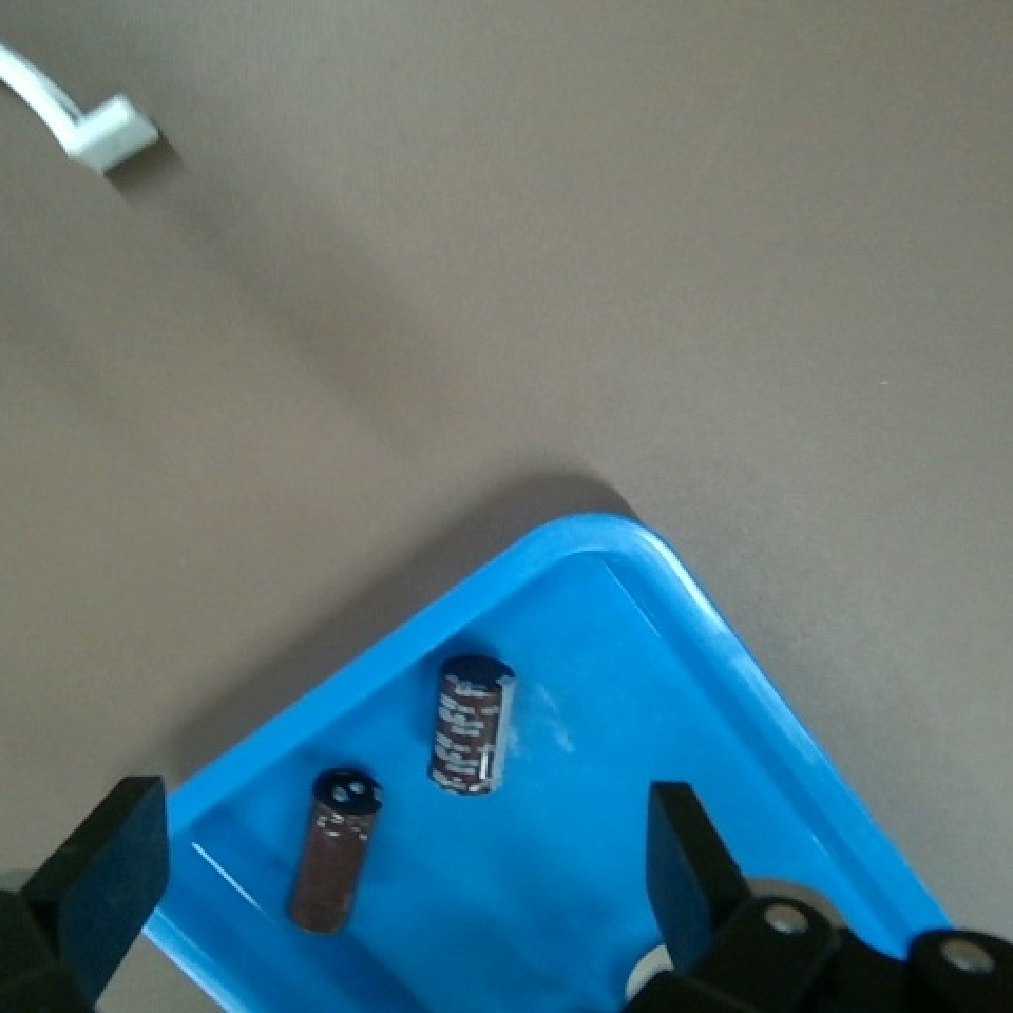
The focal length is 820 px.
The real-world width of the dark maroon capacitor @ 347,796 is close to 2.3 cm.
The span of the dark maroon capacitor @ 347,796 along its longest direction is 6.4 cm.
